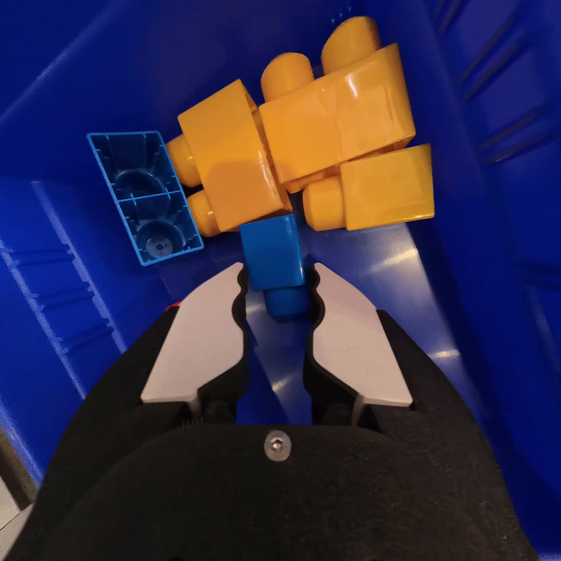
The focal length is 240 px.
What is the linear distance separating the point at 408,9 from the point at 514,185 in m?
0.076

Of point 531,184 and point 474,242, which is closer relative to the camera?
point 531,184

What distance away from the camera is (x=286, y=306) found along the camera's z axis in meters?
0.132

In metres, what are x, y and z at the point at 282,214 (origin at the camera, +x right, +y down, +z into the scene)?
(0.001, -0.038, 0.135)

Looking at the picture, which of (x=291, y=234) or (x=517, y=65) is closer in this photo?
(x=517, y=65)

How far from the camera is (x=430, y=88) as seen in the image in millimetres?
93

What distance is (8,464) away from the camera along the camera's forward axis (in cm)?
161.7

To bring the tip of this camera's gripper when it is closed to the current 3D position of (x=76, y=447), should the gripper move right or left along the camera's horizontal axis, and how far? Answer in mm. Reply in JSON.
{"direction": "left", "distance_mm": 44}

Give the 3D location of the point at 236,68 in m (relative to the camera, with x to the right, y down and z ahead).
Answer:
(-0.021, -0.104, 0.115)

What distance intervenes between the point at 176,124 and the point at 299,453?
0.163 metres

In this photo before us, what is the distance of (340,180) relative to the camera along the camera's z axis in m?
0.116

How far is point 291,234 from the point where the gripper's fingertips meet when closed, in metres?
0.029

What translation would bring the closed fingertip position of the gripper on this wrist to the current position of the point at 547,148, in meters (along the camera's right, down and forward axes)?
(0.073, -0.028, -0.081)

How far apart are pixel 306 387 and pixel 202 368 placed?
0.114ft

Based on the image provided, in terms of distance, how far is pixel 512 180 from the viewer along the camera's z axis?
3.02 inches

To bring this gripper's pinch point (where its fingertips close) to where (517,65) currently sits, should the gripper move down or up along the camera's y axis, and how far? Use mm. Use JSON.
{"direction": "up", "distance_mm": 49}

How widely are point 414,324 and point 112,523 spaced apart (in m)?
0.158

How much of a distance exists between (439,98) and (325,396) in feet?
0.385

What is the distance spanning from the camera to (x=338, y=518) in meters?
0.040

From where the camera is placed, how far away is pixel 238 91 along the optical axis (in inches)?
4.42

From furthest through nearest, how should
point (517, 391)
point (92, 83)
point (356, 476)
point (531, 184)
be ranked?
1. point (517, 391)
2. point (92, 83)
3. point (531, 184)
4. point (356, 476)

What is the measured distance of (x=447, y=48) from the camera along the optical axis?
7.9cm

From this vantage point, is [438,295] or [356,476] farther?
[438,295]

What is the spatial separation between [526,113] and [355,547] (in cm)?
10.9

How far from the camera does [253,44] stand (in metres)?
0.107

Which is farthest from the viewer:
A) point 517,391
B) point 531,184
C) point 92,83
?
point 517,391

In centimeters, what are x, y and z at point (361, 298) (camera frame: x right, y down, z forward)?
(3.5, 0.8, 10.0)
